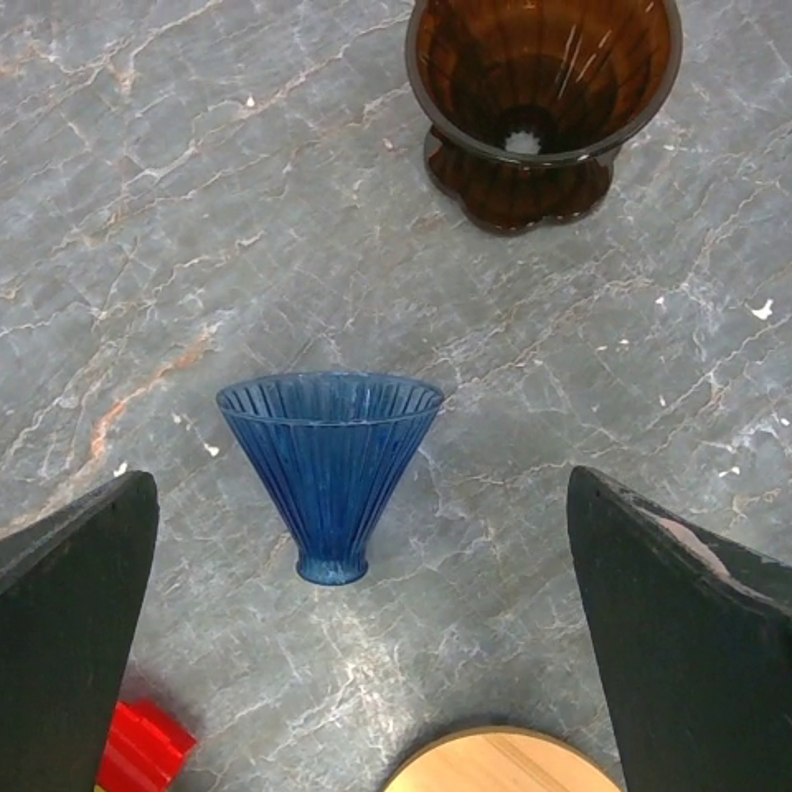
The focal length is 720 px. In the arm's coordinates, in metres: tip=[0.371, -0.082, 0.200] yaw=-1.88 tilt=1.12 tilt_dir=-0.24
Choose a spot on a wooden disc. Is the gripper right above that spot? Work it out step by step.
Wooden disc: at (499, 758)
Spot straight below the gripper: (417, 530)
Offset right in the picture ≈ 0.032 m
Offset up in the picture ≈ -0.091 m
Picture right, in the arm's axes = (cos(yaw), sin(yaw)) = (cos(-1.88), sin(-1.88)) = (-0.304, -0.953)
Picture up, in the arm's axes = (-sin(yaw), cos(yaw)) = (0.953, -0.304)
Move = offset right * picture right + offset up * picture up = 0.032 * (-0.304, -0.953) + (-0.091) * (0.953, -0.304) = (-0.096, -0.003) m
Target = tip + move = (0.371, -0.082) + (-0.096, -0.003) = (0.275, -0.085) m
Length of the move = sqrt((-0.096)^2 + (-0.003)^2) = 0.096 m
Lined up (within 0.02 m)? 0.096 >= 0.02, so no
